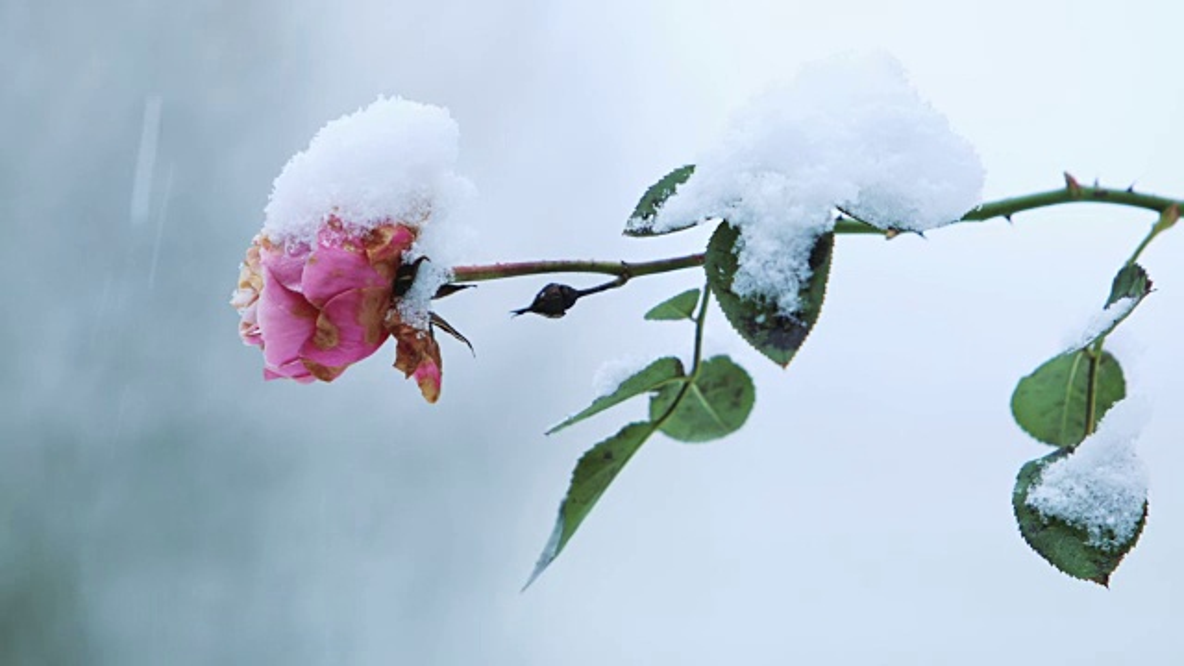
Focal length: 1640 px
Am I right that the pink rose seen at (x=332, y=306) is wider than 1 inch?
yes
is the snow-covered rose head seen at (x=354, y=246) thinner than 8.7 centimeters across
yes
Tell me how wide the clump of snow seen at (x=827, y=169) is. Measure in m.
0.076 meters
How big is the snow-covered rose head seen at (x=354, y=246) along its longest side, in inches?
3.3 inches
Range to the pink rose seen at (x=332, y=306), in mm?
454 millimeters
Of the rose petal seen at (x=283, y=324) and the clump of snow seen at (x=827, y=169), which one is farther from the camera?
the rose petal
